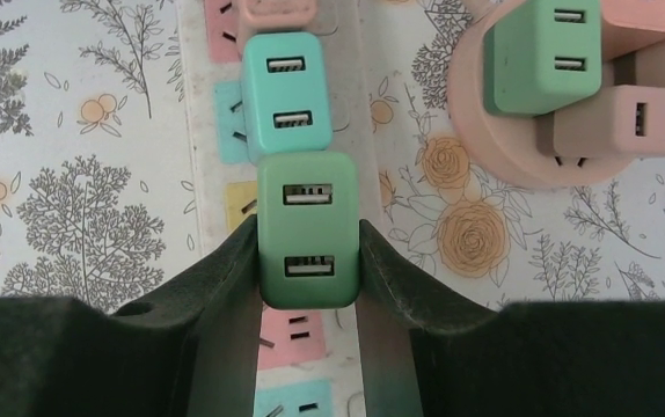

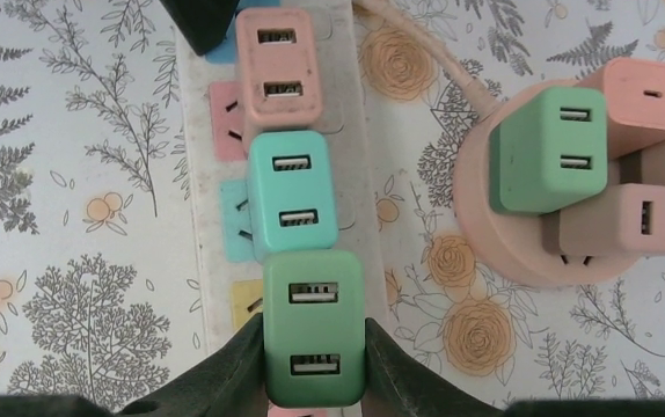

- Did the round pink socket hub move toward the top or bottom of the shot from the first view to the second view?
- Bottom.
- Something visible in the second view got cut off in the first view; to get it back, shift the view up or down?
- Up.
